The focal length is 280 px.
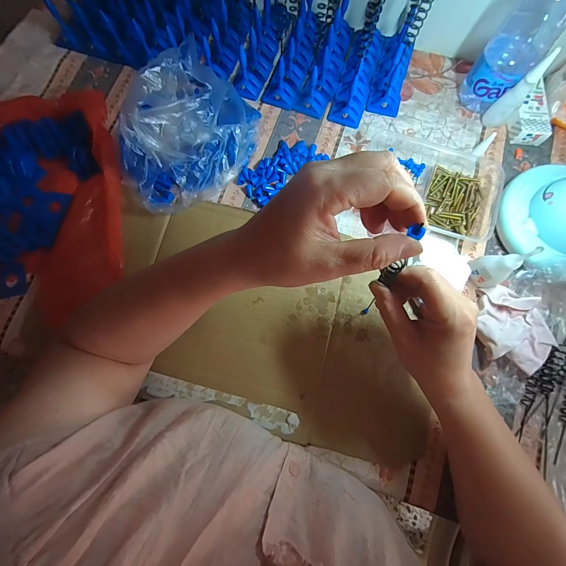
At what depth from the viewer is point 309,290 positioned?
34.3cm

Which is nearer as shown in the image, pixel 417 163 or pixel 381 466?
pixel 381 466

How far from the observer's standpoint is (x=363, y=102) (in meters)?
0.41

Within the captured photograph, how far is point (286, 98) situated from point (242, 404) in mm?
414

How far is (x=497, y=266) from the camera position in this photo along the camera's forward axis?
0.30 metres

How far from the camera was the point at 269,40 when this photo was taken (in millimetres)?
421

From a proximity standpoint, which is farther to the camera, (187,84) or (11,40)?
(11,40)

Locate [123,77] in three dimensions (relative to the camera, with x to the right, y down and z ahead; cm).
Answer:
(-24.7, -31.8, 43.6)

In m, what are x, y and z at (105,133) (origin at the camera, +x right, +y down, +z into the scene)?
(-0.244, -0.206, 0.386)

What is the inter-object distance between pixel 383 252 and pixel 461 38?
0.47 metres

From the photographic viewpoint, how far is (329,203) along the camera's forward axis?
14.8 centimetres

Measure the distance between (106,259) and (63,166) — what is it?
0.550 feet

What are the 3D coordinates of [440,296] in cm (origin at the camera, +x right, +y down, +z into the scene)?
(11.6, 1.0, 20.7)

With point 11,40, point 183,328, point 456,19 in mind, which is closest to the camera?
point 183,328

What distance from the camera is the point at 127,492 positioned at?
0.18 meters

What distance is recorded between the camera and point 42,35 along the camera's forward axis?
1.484 ft

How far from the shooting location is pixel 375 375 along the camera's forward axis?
321 millimetres

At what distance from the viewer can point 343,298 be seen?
34.2cm

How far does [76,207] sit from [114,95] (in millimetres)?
194

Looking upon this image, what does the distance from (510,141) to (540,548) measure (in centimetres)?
45.1

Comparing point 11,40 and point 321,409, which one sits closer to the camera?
point 321,409

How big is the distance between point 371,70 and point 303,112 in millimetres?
127

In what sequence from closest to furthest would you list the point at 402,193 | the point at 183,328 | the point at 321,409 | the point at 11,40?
1. the point at 402,193
2. the point at 183,328
3. the point at 321,409
4. the point at 11,40
